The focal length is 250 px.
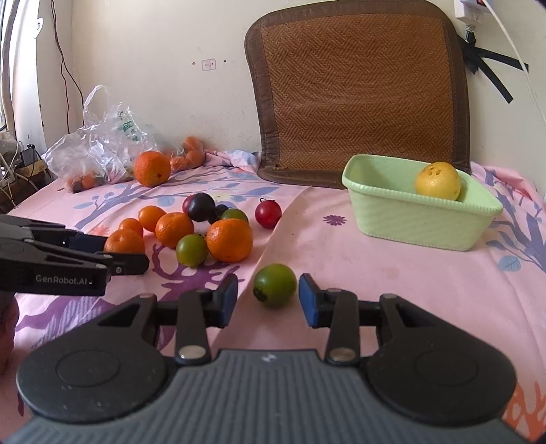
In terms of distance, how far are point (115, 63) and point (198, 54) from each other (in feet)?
0.967

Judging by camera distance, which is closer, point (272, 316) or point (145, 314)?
point (145, 314)

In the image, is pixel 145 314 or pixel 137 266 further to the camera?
pixel 137 266

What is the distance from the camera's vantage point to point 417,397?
3.6 cm

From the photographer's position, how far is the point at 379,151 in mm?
397

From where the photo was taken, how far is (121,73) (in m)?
0.522

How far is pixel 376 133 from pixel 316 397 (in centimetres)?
42.5

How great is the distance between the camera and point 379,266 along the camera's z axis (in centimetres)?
19.5

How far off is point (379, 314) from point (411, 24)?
0.439m

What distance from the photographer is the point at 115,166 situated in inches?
17.49

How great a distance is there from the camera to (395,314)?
7.2 centimetres

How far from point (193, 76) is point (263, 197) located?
1.127 ft

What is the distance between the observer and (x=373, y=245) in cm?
22.1

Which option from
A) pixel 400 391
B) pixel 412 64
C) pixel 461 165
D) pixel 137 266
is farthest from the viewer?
pixel 461 165

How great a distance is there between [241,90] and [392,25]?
31.2 cm

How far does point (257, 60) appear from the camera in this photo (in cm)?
40.3

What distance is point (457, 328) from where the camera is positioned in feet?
0.184

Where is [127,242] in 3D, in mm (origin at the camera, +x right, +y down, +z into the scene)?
(-124, 21, 202)

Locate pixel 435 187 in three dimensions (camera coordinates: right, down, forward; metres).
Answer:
(0.203, -0.037, 0.256)

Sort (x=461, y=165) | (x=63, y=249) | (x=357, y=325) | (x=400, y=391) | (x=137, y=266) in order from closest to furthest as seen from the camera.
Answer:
(x=400, y=391) → (x=357, y=325) → (x=63, y=249) → (x=137, y=266) → (x=461, y=165)

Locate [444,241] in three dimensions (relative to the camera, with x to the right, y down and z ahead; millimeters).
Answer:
(167, 21, 196)

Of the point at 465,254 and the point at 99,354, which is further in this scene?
the point at 465,254

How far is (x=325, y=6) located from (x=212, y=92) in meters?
0.284
